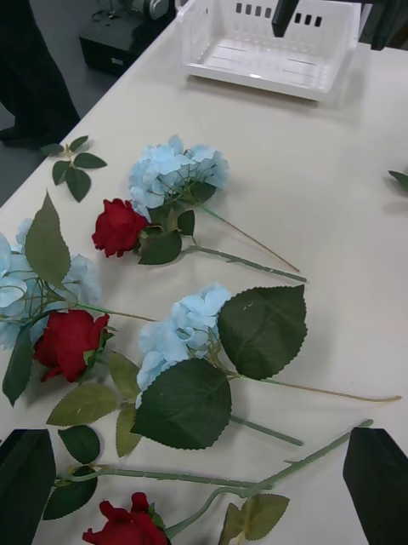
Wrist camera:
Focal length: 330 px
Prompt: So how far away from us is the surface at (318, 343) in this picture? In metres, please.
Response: The surface at (318, 343) sits about 0.424 m away.

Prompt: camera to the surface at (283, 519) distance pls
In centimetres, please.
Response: About 32.4 cm.

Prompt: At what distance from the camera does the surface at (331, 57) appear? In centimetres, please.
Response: Its depth is about 82.6 cm.

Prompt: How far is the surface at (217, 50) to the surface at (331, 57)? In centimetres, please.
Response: Around 28.8 cm, point to point.

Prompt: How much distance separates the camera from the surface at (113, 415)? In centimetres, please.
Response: It's 37.0 cm away.

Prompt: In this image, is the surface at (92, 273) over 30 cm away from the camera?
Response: yes

